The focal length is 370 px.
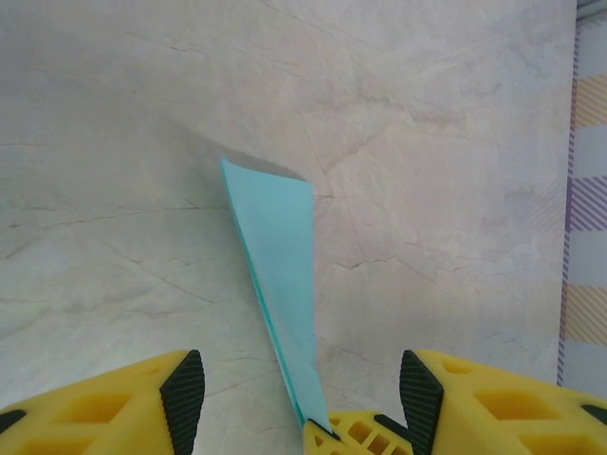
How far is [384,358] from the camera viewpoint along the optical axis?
288 millimetres

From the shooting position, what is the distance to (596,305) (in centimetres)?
56.8

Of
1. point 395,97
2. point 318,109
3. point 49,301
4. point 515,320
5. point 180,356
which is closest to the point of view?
point 180,356

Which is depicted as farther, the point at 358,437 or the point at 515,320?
the point at 515,320

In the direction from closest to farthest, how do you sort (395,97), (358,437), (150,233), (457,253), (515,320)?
1. (150,233)
2. (358,437)
3. (395,97)
4. (457,253)
5. (515,320)

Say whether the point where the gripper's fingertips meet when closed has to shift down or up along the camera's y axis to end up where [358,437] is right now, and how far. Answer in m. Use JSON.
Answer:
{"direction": "down", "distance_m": 0.079}

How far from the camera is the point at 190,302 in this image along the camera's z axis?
191mm

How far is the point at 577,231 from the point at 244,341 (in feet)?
2.061

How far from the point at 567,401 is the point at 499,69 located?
44.6cm

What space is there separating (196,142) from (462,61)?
11.75 inches

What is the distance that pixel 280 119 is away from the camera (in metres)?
0.226

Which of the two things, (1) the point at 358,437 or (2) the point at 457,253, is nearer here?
(1) the point at 358,437

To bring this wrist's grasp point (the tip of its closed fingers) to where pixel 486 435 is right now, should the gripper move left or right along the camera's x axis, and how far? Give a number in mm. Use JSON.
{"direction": "right", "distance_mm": 27}

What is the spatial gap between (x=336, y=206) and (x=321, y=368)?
0.109 meters

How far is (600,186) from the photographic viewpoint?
0.589 m

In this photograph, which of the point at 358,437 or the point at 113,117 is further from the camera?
the point at 358,437

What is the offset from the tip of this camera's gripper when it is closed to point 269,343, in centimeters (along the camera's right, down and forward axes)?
(-1.8, 3.3, 12.9)

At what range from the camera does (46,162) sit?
0.152 meters

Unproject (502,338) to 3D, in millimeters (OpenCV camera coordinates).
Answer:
(231, 125, 418)

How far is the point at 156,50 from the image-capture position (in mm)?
180

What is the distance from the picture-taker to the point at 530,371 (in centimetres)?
46.9

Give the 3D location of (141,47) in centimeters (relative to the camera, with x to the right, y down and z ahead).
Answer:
(-7.4, -8.6, 17.5)

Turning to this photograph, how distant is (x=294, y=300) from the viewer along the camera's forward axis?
0.232 metres

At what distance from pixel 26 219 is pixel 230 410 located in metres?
0.139

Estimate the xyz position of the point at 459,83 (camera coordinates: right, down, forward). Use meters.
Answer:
(0.157, -0.141, 0.359)

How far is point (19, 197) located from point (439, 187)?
1.006ft

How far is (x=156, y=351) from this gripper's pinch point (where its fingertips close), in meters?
0.114
